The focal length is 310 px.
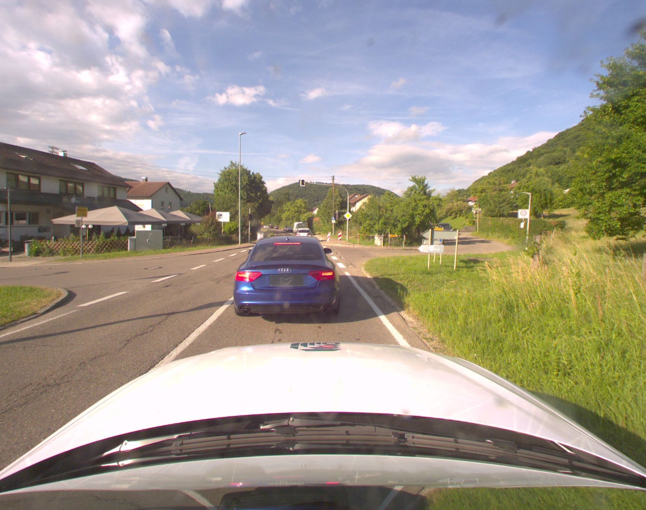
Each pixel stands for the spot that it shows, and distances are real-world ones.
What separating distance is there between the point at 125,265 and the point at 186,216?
72.6 ft

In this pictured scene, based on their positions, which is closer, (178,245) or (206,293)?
(206,293)

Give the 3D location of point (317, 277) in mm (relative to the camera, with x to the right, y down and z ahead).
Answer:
(-87, 327, 4604)

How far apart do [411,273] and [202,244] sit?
2216 cm

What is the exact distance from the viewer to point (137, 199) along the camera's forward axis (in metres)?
47.4

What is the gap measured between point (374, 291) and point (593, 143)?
9.32 metres

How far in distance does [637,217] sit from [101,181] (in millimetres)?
44228

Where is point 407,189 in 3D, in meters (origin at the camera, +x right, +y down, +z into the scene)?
(8.02, -6.31, 29.07)

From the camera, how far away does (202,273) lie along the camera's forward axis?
436 inches

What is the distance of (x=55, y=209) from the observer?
95.0 feet

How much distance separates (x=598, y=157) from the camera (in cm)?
1010

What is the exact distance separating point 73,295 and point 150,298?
8.54 feet

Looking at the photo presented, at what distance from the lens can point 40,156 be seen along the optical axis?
31123mm

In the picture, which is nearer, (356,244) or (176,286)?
(176,286)

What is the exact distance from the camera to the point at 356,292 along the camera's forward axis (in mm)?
7427

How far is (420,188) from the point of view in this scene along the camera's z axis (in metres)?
28.0

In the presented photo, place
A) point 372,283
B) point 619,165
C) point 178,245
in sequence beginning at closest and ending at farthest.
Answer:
point 372,283 → point 619,165 → point 178,245

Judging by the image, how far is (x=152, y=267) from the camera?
1339cm

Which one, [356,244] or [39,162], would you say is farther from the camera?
[39,162]

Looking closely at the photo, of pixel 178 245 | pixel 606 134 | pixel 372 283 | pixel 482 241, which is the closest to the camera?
pixel 372 283

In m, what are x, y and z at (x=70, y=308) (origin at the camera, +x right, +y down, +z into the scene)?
(-5.29, 1.09, 6.31)

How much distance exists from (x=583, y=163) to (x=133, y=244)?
87.8ft

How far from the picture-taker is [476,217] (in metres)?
55.0
